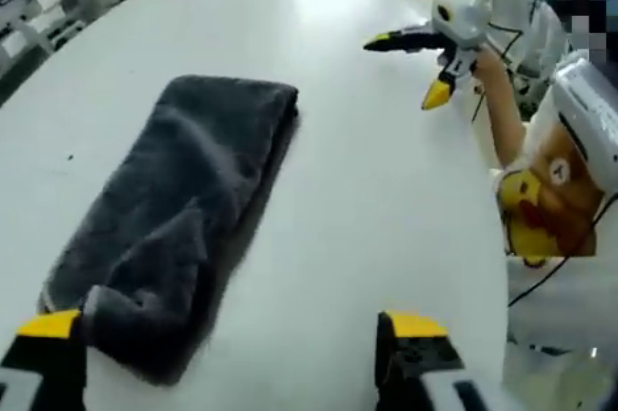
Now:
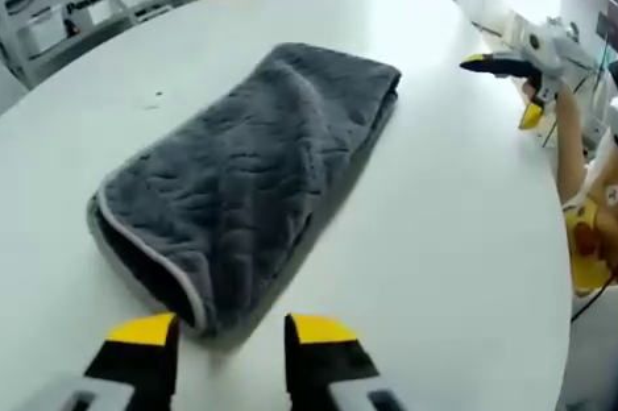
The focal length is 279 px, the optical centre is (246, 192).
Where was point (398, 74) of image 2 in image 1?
[294, 92]
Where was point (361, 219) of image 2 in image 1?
[265, 265]
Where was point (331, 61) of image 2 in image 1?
[223, 94]
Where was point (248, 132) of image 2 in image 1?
[147, 206]
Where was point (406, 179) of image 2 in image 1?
[309, 210]
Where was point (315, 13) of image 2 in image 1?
[217, 11]
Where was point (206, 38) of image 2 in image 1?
[110, 69]
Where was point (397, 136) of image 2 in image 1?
[299, 159]
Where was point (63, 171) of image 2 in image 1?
[12, 256]
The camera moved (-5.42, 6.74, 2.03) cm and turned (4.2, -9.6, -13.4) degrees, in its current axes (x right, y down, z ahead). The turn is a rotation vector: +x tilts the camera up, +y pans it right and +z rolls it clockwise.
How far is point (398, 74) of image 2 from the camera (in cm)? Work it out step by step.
In image 1: (294, 92)
Lens distortion: too large to triangulate
Estimated depth ≈ 27.7 cm
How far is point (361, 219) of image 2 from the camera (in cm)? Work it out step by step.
In image 1: (265, 265)
Lens distortion: too large to triangulate
Estimated depth ≈ 21.0 cm
